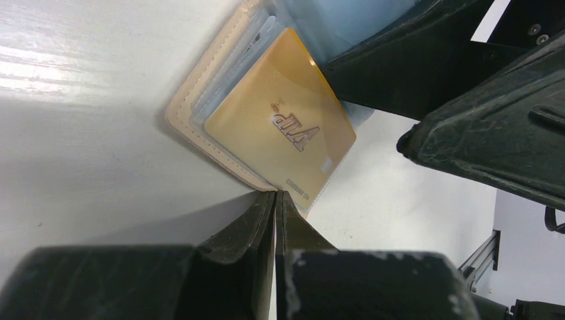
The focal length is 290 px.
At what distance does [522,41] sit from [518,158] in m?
0.092

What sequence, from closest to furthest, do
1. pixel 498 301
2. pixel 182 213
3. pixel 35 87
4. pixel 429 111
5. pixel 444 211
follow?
pixel 35 87 < pixel 182 213 < pixel 429 111 < pixel 444 211 < pixel 498 301

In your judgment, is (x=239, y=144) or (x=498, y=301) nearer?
(x=239, y=144)

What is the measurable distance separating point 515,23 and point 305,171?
0.132 meters

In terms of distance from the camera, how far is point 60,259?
3.3 cm

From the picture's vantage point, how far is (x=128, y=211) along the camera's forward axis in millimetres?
107

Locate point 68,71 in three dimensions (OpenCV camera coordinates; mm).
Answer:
(-69, -29, 91)

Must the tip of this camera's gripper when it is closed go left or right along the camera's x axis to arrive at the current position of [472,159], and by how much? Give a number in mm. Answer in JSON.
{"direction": "right", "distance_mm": 60}

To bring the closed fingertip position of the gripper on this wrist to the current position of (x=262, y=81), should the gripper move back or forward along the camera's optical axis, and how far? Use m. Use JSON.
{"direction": "back", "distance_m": 0.019}

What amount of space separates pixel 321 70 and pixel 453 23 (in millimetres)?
69

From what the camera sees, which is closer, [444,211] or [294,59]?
[294,59]

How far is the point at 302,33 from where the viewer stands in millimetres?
151

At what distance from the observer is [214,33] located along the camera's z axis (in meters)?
0.125

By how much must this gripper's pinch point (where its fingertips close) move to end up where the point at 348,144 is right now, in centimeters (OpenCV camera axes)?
(4.2, -2.8, 2.4)

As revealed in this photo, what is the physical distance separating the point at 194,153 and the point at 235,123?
0.072 feet

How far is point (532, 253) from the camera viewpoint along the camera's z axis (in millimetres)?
595

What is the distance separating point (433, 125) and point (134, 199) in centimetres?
10.5

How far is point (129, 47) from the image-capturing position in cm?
10.2

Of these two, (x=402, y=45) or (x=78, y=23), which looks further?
(x=402, y=45)

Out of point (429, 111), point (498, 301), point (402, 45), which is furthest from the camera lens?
point (498, 301)

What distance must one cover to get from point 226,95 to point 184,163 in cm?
3.4

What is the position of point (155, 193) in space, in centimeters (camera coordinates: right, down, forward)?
(-5.2, 1.2, 11.3)

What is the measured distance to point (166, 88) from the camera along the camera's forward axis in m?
0.112

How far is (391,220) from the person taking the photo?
0.854 ft

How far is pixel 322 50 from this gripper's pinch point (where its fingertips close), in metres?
0.083

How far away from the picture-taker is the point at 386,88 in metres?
0.153

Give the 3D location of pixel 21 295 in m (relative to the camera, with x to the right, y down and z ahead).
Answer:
(-0.028, 0.014, 0.031)
